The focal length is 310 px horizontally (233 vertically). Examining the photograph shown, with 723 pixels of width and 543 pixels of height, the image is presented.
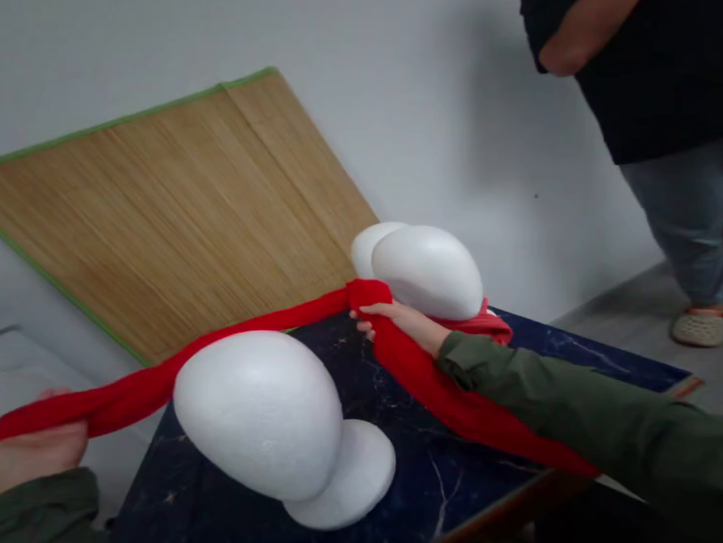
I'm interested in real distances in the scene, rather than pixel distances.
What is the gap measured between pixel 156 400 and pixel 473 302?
455 millimetres

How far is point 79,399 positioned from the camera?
330 millimetres

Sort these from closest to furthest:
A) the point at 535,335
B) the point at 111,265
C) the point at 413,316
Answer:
the point at 413,316
the point at 535,335
the point at 111,265

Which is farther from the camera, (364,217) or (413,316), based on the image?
(364,217)

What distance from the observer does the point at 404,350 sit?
0.334m

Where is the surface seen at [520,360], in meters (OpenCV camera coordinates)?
(0.153, 0.112, 0.290)

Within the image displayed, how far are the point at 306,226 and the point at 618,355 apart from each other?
2.533 ft

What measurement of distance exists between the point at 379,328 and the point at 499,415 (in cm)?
17.3

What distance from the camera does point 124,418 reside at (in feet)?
1.085

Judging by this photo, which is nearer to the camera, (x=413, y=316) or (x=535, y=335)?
(x=413, y=316)

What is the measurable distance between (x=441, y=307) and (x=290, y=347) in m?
0.248

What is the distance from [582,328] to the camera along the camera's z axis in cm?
146.5

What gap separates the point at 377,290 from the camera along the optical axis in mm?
401

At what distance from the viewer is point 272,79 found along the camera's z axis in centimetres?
83.5

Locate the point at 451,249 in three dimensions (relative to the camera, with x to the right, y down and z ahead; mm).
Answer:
(138, -44, 479)

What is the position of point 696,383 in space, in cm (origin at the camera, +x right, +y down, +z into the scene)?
(40.1, 17.8, 36.5)

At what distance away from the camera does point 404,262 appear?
489 mm

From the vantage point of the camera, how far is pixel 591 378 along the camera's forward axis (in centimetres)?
26.5

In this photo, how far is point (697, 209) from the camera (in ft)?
3.000

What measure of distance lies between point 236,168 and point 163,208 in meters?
0.234

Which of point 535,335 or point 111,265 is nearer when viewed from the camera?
point 535,335

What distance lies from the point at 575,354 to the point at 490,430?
0.737ft

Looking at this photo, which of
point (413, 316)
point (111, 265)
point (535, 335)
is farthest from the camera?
point (111, 265)
